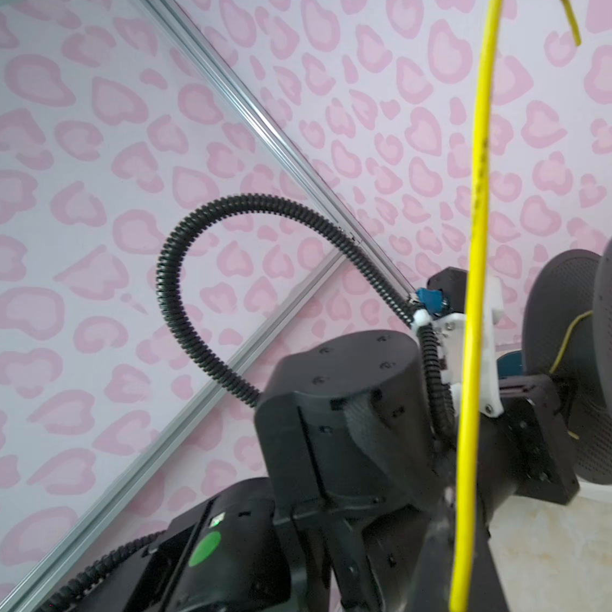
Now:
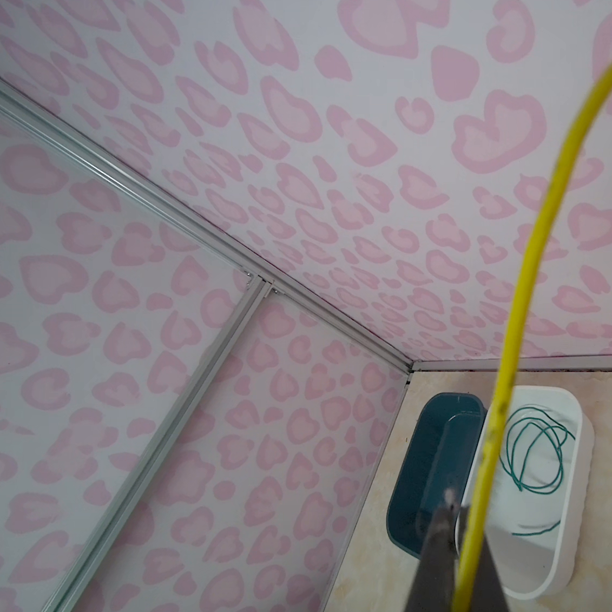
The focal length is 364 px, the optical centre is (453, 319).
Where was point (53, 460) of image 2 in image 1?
[155, 342]
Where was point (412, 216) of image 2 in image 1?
[524, 157]
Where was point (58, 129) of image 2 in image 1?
[228, 77]
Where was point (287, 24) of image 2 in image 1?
out of view
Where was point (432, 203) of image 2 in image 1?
[547, 141]
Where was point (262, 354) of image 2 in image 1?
[338, 304]
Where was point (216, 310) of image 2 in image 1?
[309, 254]
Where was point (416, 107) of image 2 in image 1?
[564, 40]
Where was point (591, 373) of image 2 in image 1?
out of view
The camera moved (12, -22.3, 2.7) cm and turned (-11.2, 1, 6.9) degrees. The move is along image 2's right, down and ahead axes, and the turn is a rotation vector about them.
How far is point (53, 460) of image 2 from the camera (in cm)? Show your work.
Match in image 1: (155, 342)
Lens distortion: small, but non-square pixels can throw off triangulation
Estimated depth: about 55.5 cm
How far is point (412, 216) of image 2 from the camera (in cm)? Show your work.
Match in image 1: (524, 157)
Lens distortion: small, but non-square pixels can throw off triangulation
Estimated depth: about 48.0 cm
